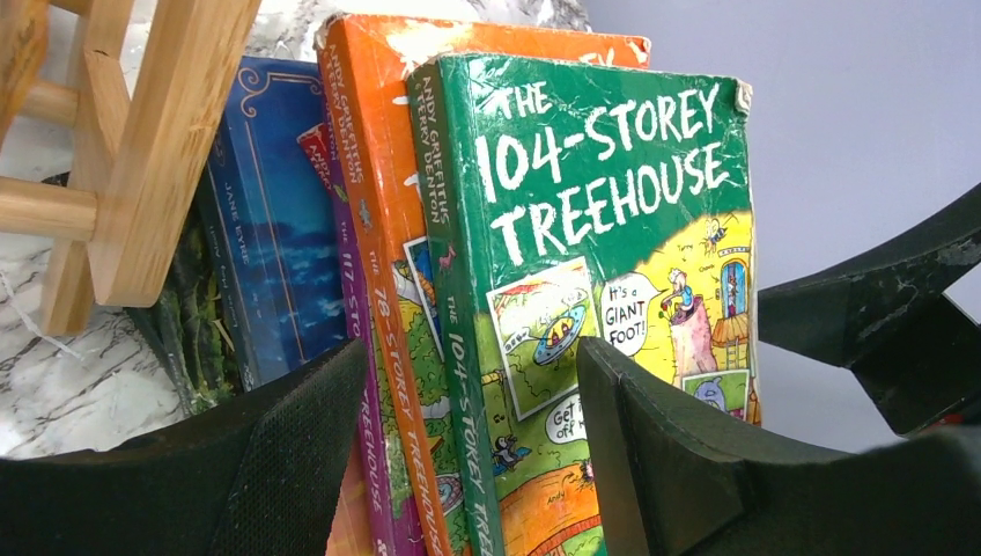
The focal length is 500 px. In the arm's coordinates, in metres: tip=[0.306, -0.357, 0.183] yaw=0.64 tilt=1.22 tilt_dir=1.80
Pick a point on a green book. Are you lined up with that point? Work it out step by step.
Green book: pixel (583, 167)
Where the gripper would land if lowered straight down: (470, 346)
Error right in the picture ≈ 0.021 m
Error up in the picture ≈ 0.054 m
Picture right, in the arm's axes = (cos(yaw), sin(yaw)) = (cos(0.64), sin(0.64)) = (0.802, 0.597)
Picture up, in the arm's axes = (-sin(yaw), cos(yaw)) = (-0.597, 0.802)
Move = error right × picture right + error up × picture up = 0.021 × (0.802, 0.597) + 0.054 × (-0.597, 0.802) = (-0.015, 0.056) m
Goal = tip + move = (0.306, -0.357) + (-0.015, 0.056) = (0.291, -0.301) m
Distance to move = √((-0.015)² + 0.056²) = 0.058 m
Lined up (within 0.02 m)? 0.058 ≥ 0.02, so no
